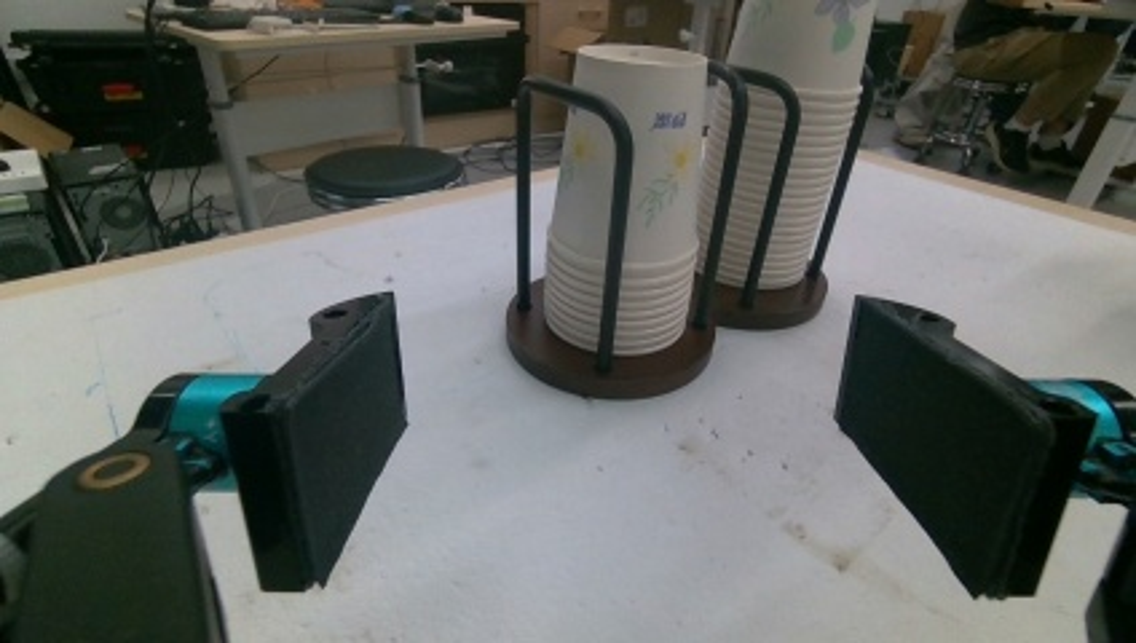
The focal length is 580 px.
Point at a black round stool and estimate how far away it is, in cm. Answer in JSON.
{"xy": [360, 178], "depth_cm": 110.5}
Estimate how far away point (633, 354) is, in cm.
27.5
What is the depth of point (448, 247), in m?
0.390
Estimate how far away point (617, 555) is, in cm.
19.5
